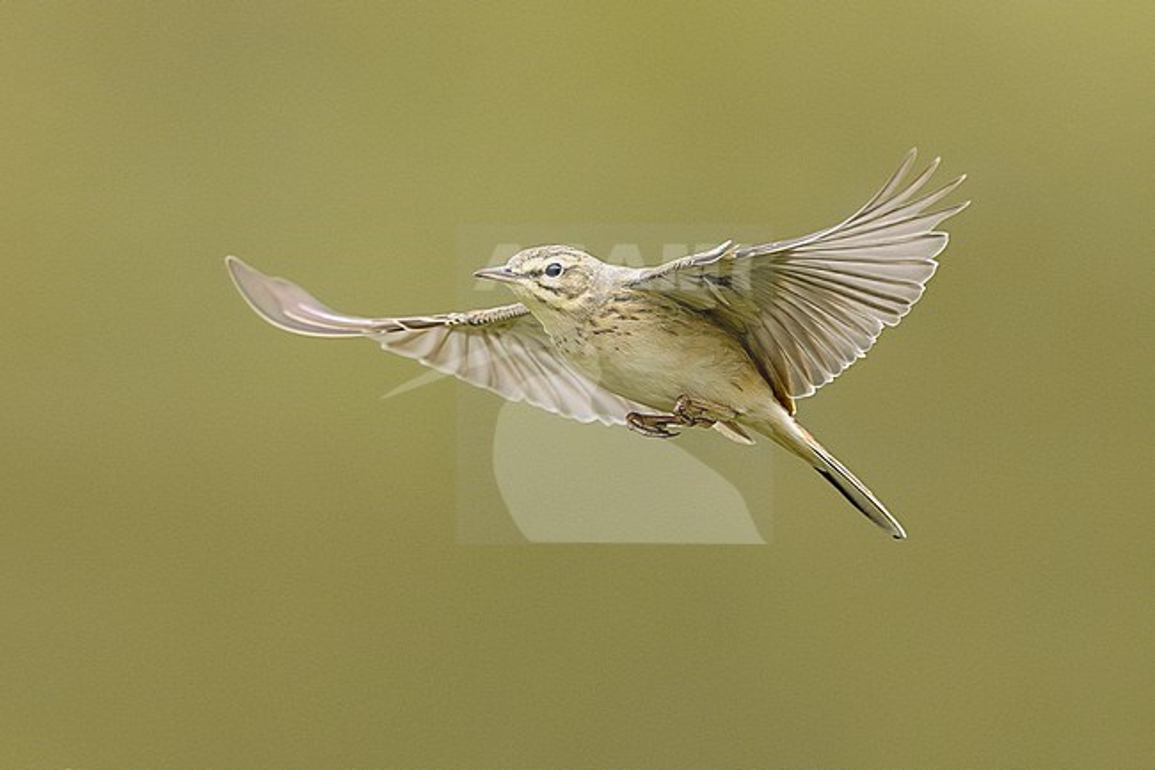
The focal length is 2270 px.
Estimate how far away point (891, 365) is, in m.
1.054
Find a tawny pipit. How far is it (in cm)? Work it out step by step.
Location: (674, 326)
Endpoints: (269, 320), (919, 294)
Size in the image = √((919 - 269)² + (320 - 294)²) = 651 px
Physical size ≈ 21.5 cm
Depth = focal length × physical size / size in the image = 2270 × 21.5 / 651 = 75.0 cm
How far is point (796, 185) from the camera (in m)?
1.041
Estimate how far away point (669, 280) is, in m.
0.729
